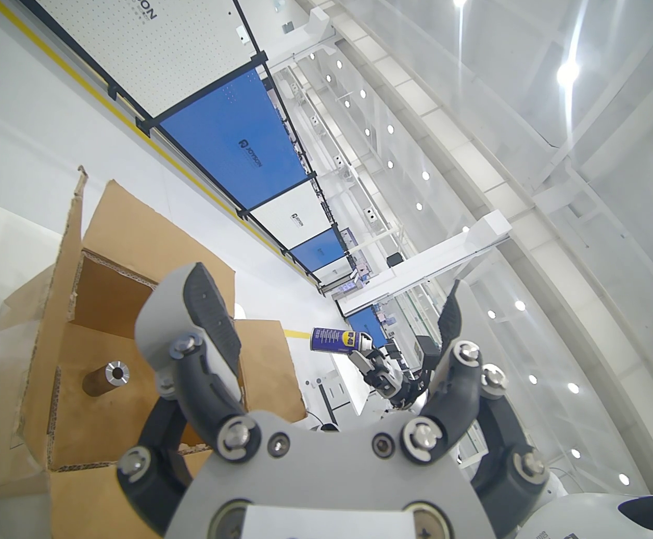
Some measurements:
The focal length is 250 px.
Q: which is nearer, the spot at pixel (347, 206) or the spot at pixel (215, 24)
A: the spot at pixel (215, 24)
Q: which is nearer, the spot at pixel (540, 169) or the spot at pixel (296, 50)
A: the spot at pixel (540, 169)
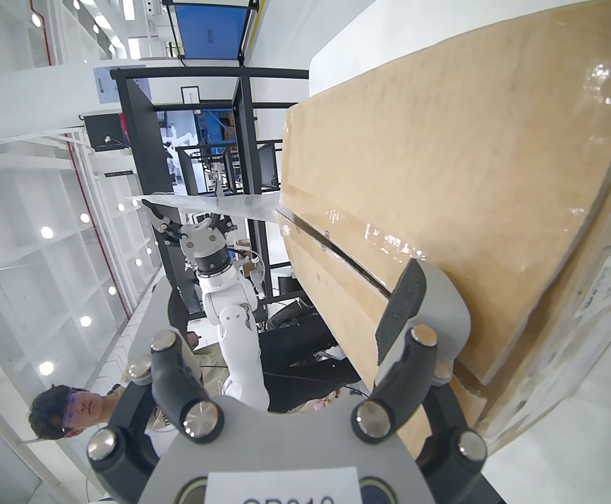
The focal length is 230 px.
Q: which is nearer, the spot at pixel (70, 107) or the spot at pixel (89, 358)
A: the spot at pixel (70, 107)
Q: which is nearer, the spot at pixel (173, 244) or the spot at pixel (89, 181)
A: the spot at pixel (173, 244)
